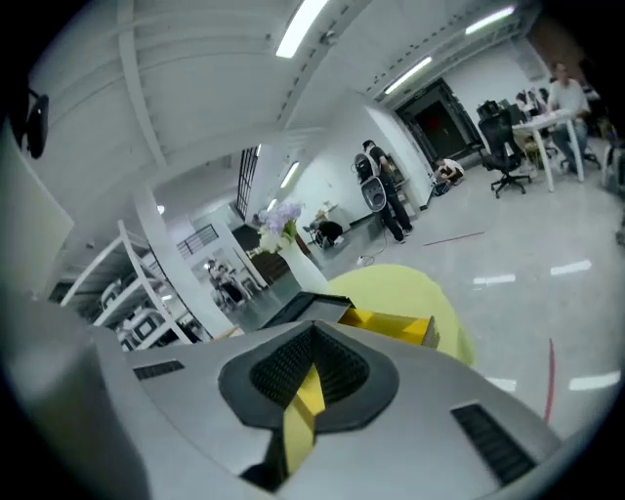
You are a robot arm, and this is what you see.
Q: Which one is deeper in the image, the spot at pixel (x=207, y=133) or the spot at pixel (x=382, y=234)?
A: the spot at pixel (x=382, y=234)
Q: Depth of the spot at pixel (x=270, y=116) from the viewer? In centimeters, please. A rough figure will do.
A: 199 cm
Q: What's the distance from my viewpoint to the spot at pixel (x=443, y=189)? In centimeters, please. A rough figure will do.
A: 259 cm
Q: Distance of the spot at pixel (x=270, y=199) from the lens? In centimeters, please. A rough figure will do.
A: 582 cm
